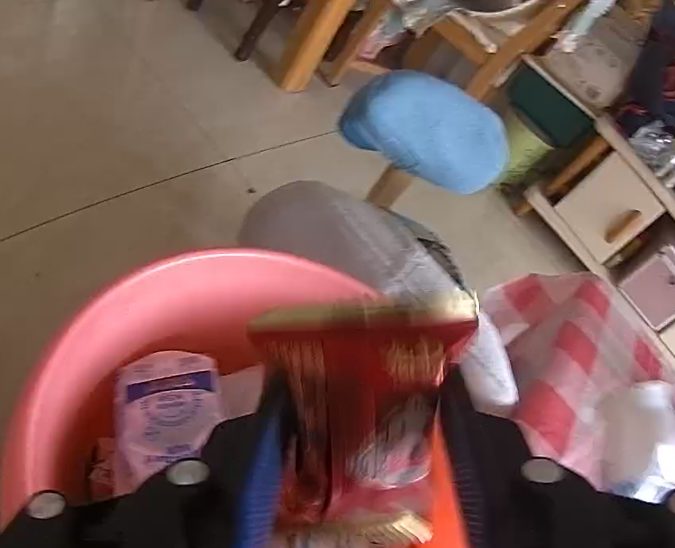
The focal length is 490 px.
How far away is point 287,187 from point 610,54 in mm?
1436

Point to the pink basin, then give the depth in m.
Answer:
[52, 415], 0.153 m

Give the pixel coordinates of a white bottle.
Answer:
(647, 431)

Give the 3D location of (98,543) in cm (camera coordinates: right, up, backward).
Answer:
(-4.0, -4.5, -6.5)

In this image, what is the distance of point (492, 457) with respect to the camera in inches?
3.31

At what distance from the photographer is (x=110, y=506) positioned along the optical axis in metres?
0.076

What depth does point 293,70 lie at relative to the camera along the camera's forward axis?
50.40 inches

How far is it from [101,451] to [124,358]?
0.044m

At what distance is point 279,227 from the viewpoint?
0.379 metres

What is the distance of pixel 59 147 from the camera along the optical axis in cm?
83.8

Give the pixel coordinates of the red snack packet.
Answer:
[362,399]

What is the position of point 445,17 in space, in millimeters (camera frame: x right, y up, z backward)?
(288, 704, -1187)

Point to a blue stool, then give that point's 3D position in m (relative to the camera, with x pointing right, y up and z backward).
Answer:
(425, 133), at (0.113, 0.182, -0.609)

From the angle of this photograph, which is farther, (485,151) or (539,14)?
(539,14)

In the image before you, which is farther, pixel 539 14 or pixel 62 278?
pixel 539 14

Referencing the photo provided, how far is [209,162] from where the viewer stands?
1018 mm

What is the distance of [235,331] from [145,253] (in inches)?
24.64

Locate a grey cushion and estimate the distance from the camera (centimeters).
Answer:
[338, 232], 36.2 centimeters

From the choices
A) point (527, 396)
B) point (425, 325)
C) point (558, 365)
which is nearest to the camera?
point (425, 325)

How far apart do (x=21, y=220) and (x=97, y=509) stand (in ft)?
2.703

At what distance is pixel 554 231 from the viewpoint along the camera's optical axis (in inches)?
61.74

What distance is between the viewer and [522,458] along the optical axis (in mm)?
83
